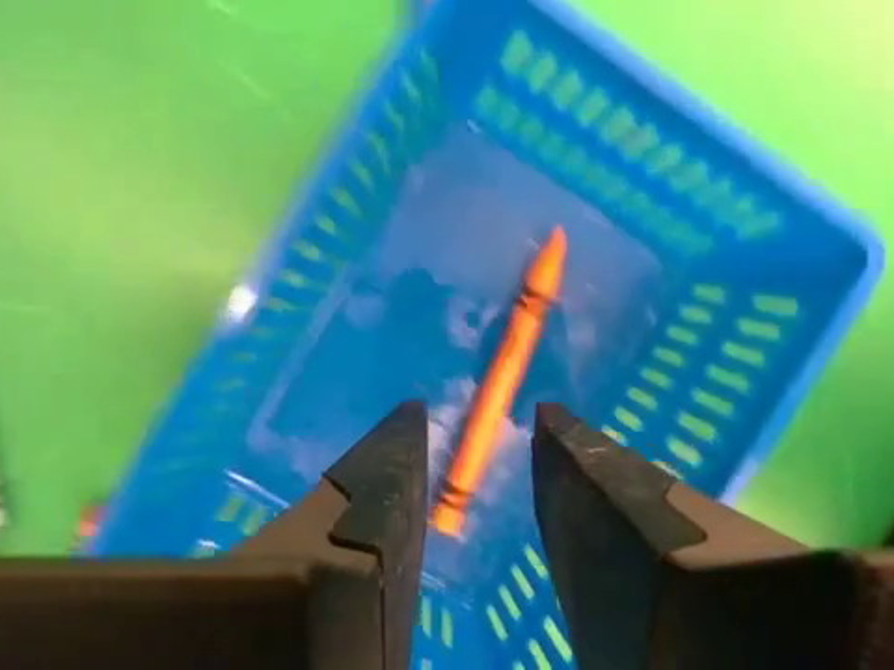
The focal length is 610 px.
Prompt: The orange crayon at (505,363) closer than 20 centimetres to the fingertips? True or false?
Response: true

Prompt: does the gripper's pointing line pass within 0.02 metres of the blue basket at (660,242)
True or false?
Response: false

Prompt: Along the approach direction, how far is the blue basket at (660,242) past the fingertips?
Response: 0.079 metres

